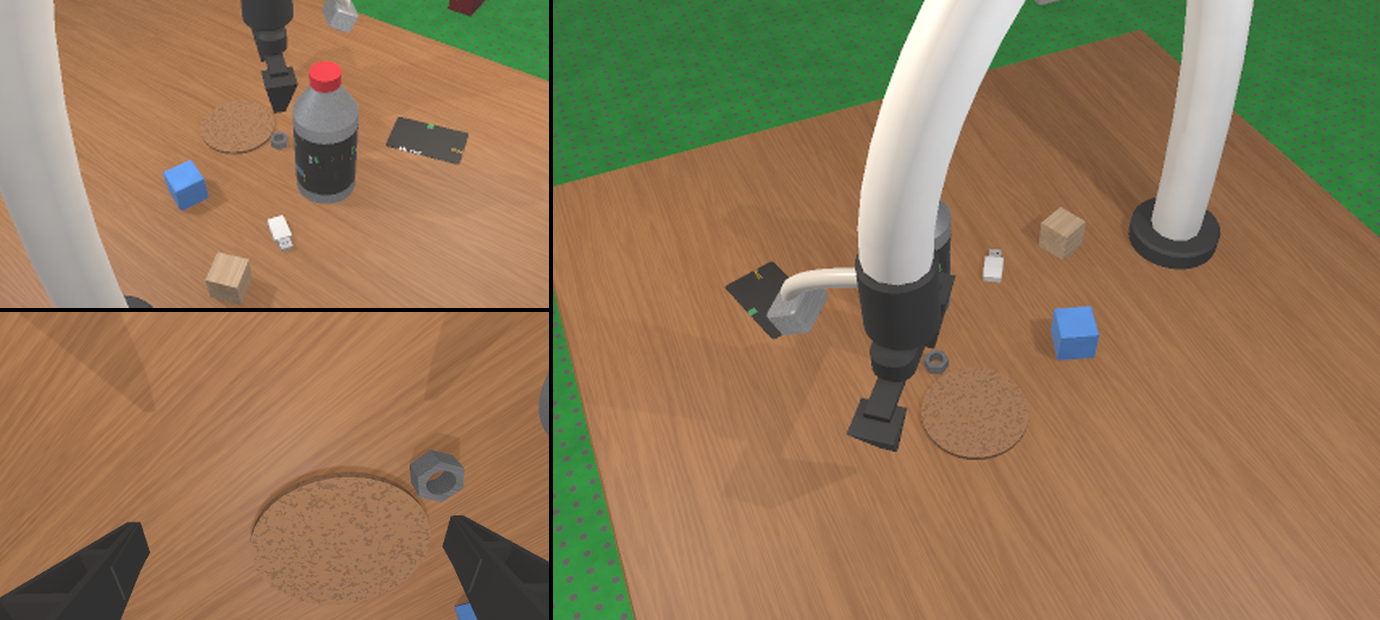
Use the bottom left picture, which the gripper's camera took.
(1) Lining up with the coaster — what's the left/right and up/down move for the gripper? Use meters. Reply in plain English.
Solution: Needs 0.023 metres right and 0.041 metres down to point at the coaster.
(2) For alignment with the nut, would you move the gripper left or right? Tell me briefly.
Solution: The answer is right.
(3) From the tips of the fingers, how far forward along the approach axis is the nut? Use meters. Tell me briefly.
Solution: About 0.038 metres, forward only.
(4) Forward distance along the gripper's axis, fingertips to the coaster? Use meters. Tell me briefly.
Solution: Estimated 0.037 metres.
